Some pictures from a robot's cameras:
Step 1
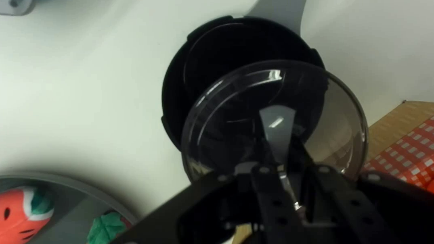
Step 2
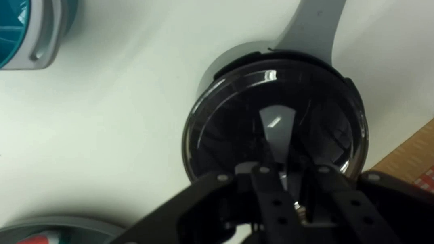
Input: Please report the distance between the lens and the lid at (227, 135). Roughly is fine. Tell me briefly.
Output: I'd estimate 0.18 meters.
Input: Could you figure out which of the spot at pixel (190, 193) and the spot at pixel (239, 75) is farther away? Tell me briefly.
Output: The spot at pixel (239, 75) is more distant.
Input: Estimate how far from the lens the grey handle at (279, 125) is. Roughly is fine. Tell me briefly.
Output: It's about 0.17 meters away.
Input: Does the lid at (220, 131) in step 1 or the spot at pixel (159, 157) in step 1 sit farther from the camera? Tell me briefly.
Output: Looks like the spot at pixel (159, 157) in step 1.
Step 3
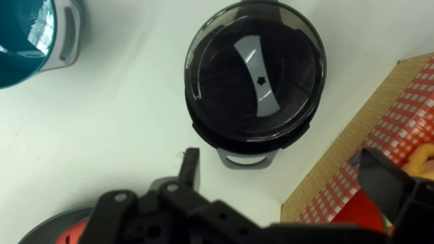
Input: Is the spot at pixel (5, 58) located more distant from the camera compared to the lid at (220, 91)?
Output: Yes
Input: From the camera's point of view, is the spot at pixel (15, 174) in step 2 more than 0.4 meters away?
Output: No
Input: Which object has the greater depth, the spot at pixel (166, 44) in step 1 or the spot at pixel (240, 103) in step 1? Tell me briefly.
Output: The spot at pixel (166, 44) in step 1 lies farther out.
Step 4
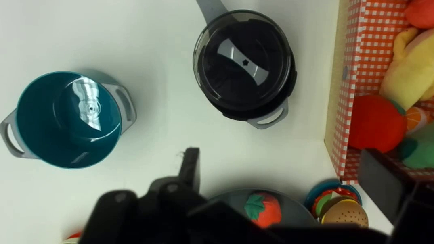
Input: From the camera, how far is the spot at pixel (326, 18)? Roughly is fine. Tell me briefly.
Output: Somewhere near 0.42 meters.
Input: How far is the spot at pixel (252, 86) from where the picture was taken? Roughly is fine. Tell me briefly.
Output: About 0.34 meters from the camera.
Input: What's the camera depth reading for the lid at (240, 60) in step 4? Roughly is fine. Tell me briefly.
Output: 0.32 meters or so.
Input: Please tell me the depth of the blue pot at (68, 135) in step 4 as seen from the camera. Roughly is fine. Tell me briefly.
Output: Looks like 0.42 meters.
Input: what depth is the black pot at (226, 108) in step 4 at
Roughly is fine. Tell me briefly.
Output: I'd say 0.35 meters.
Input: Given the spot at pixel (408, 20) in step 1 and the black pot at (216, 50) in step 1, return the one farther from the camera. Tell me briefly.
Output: Looks like the spot at pixel (408, 20) in step 1.
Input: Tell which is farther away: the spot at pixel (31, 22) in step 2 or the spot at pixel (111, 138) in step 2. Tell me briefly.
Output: It would be the spot at pixel (111, 138) in step 2.
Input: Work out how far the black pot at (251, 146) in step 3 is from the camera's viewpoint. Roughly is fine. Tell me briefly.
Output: 0.26 meters, roughly.
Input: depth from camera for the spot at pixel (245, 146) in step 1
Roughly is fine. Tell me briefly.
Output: The depth is 0.18 meters.
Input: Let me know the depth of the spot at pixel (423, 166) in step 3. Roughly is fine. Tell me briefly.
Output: Maybe 0.33 meters.
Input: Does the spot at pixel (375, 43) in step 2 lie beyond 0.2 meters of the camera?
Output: Yes
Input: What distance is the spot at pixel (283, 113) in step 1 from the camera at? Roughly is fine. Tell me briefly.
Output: Close to 0.17 meters.
